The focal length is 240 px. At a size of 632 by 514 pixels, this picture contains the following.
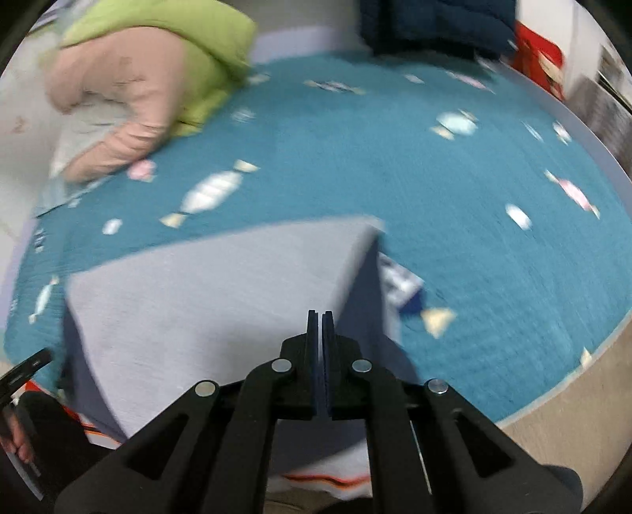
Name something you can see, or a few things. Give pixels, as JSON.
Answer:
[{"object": "small patterned label", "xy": [399, 281]}, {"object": "grey garment", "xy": [205, 312]}]

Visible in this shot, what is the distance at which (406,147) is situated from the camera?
1.247 feet

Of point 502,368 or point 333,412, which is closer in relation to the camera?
point 333,412

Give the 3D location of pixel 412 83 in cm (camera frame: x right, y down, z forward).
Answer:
(27.0, -48.7, 50.9)

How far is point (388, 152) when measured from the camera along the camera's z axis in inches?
14.93

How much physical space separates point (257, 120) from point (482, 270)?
1.693 ft

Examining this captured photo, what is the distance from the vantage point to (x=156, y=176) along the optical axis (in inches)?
16.91

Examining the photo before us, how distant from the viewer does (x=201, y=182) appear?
0.395 metres

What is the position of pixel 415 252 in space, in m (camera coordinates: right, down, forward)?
(0.126, -0.008, 0.289)

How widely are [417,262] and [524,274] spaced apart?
0.582 feet

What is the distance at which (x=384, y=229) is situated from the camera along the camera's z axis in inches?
12.12

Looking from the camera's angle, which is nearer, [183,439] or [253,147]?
[183,439]

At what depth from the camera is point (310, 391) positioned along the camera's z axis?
0.070 meters

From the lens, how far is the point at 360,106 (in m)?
0.456

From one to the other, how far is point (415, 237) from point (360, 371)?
0.259 metres

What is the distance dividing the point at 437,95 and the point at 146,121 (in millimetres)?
714

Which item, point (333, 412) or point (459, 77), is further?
point (459, 77)

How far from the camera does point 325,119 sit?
44.0 cm
